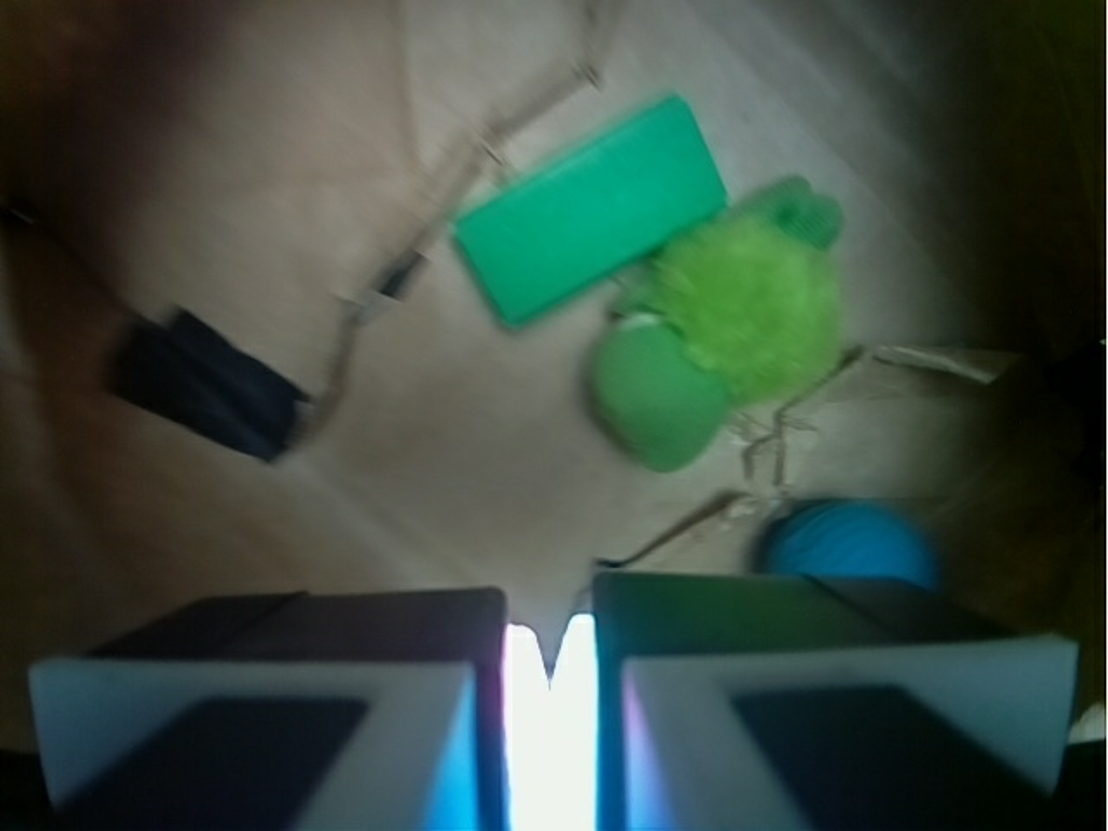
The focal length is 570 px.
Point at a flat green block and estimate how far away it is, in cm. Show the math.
Location: (589, 208)
Endpoints: (475, 278), (707, 144)
Span in pixels = sqrt((707 - 475)^2 + (278 - 144)^2) = 268 px
Physical span: about 6.2 cm
Depth = focal length * physical span / span in pixels = 570 * 6.2 / 268 = 13.2 cm
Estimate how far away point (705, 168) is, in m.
0.129
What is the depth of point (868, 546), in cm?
14.3
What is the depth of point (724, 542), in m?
0.165
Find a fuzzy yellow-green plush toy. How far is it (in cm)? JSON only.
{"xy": [750, 307], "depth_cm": 11.7}
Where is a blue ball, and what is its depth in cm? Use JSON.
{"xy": [849, 542], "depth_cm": 14.4}
